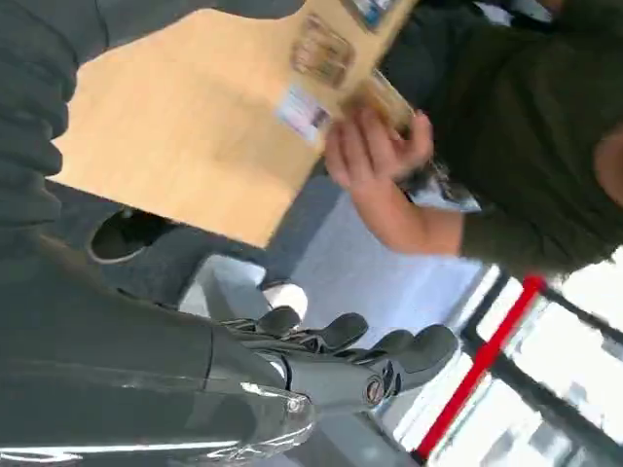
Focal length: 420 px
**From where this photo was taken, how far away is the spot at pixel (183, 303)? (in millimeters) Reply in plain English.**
It's about 1558 millimetres away.

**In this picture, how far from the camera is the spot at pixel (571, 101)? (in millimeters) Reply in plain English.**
Somewhere near 641 millimetres.

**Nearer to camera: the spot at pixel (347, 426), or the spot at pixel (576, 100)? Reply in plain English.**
The spot at pixel (576, 100) is nearer the lens.

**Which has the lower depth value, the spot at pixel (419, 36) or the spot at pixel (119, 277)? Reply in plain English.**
Looks like the spot at pixel (419, 36).

